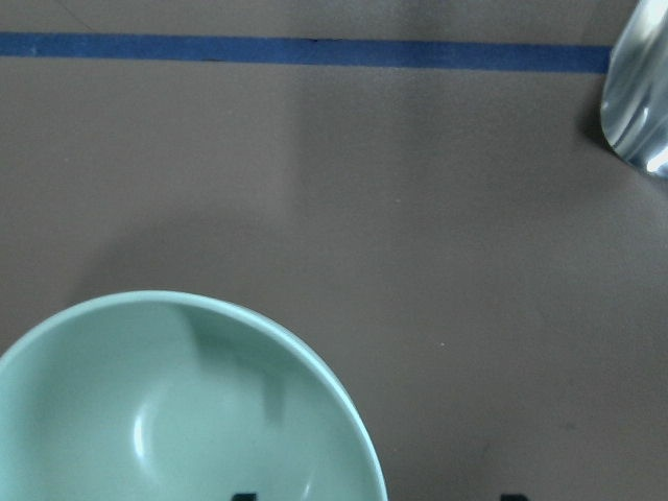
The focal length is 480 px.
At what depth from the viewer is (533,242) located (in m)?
0.183

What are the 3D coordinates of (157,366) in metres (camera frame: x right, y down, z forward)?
(-0.067, 0.045, 0.182)

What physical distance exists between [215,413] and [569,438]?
0.137 meters

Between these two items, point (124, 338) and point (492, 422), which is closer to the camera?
point (124, 338)

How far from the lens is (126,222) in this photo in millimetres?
199

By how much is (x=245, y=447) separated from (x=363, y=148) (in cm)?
12.5

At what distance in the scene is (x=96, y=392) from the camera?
0.175 m

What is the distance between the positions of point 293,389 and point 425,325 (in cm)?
5.6

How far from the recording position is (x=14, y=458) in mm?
163

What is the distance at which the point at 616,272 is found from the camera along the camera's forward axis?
18.0 centimetres

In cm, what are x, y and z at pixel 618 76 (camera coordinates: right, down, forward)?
(9.8, -6.0, 16.6)

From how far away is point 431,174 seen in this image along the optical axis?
18.6 cm

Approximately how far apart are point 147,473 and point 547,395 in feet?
0.520

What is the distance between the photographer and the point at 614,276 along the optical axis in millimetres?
180

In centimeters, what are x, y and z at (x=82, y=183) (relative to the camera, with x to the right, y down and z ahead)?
(-10.5, -2.7, 20.0)

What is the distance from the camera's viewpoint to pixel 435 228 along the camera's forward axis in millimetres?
186

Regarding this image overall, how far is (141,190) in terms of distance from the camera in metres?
0.198

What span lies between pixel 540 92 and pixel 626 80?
0.028 metres

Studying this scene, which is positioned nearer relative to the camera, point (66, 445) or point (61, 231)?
point (66, 445)

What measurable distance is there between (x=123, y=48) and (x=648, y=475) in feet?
0.869

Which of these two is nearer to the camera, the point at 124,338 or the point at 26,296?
the point at 124,338
